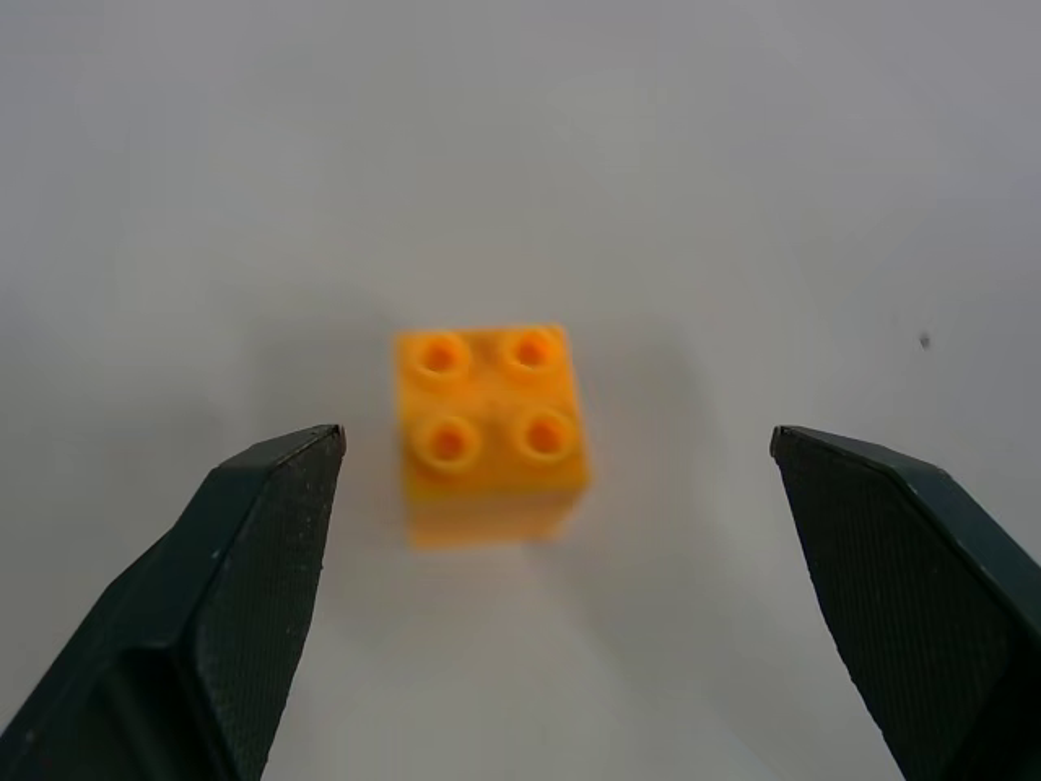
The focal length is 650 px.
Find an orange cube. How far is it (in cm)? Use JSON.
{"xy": [493, 440], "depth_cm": 11.0}
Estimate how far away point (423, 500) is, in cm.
10.8
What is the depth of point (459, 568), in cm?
12.9
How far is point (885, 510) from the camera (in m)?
0.074
